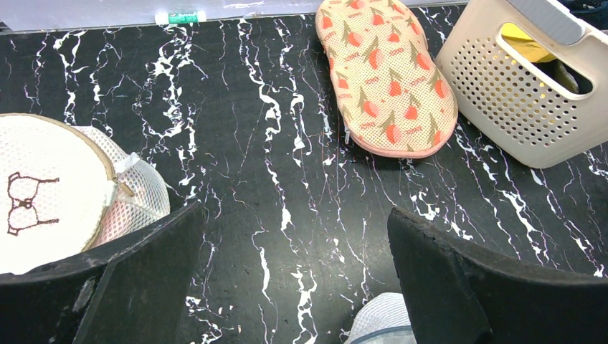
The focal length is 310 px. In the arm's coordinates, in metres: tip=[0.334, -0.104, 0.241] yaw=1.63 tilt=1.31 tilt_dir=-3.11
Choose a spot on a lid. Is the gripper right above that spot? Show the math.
Lid: at (57, 184)
Going straight down, the gripper lands at: (275, 275)
Gap right in the image ≈ -0.204 m
Gap up in the image ≈ 0.062 m
Image right, in the arm's axes = (cos(yaw), sin(yaw)) = (cos(1.63), sin(1.63)) = (-0.059, 0.998)
Image up, in the arm's axes = (-sin(yaw), cos(yaw)) = (-0.998, -0.059)
Move = gap right × image right + gap up × image up = -0.204 × (-0.059, 0.998) + 0.062 × (-0.998, -0.059) = (-0.050, -0.207) m
Target = tip + move = (0.334, -0.104) + (-0.050, -0.207) = (0.284, -0.311) m
Length of the move = √((-0.050)² + (-0.207)²) = 0.213 m
Lined up (within 0.02 m)? 0.213 ≥ 0.02, so no
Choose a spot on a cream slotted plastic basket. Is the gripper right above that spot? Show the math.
Cream slotted plastic basket: at (545, 122)
Going straight down, the gripper lands at: (275, 275)
Gap right in the image ≈ 0.323 m
Gap up in the image ≈ 0.174 m
Image right, in the arm's axes = (cos(yaw), sin(yaw)) = (cos(1.63), sin(1.63)) = (-0.059, 0.998)
Image up, in the arm's axes = (-sin(yaw), cos(yaw)) = (-0.998, -0.059)
Move = gap right × image right + gap up × image up = 0.323 × (-0.059, 0.998) + 0.174 × (-0.998, -0.059) = (-0.193, 0.312) m
Target = tip + move = (0.334, -0.104) + (-0.193, 0.312) = (0.141, 0.208) m
Length of the move = √((-0.193)² + 0.312²) = 0.367 m
Lined up (within 0.02 m)? 0.367 ≥ 0.02, so no
